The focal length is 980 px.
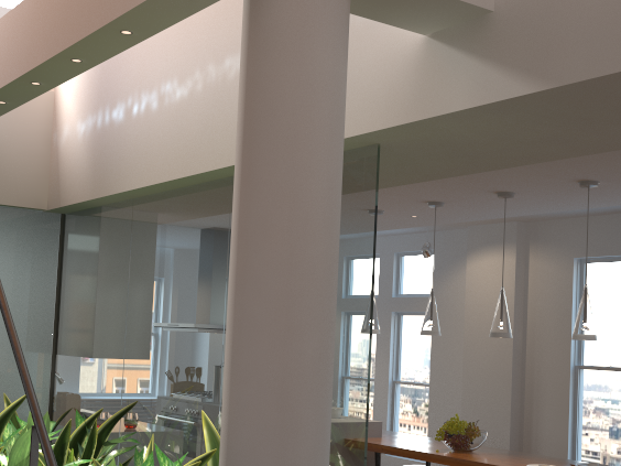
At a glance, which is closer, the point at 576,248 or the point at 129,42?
the point at 129,42

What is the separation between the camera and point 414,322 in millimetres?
10922

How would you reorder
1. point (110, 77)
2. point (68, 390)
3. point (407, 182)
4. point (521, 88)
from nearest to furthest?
point (521, 88) → point (407, 182) → point (110, 77) → point (68, 390)

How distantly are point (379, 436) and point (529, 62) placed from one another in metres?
5.19

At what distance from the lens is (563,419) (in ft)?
29.0

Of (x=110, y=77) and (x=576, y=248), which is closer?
(x=110, y=77)

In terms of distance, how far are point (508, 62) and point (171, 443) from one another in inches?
118

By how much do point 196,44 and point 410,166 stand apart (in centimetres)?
139

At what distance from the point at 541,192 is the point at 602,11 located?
3752 mm

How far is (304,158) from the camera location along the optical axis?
2830 mm

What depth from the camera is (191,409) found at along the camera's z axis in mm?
5079

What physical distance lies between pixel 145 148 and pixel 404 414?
6.21 m

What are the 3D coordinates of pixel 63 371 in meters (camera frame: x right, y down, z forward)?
(-1.67, 0.94, 6.65)

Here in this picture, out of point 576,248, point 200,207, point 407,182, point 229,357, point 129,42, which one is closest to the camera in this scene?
point 229,357

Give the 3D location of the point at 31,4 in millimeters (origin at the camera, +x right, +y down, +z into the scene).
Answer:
(-1370, -1118, 4926)

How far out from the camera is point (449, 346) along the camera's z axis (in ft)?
33.5

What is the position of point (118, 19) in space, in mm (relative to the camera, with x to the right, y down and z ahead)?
(-767, -853, 3994)

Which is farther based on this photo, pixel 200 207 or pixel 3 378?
pixel 3 378

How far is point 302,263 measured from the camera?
9.18ft

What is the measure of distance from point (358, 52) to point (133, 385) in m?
2.70

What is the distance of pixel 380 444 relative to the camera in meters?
7.26

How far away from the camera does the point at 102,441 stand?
17.1 feet

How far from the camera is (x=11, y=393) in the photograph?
6.64 m
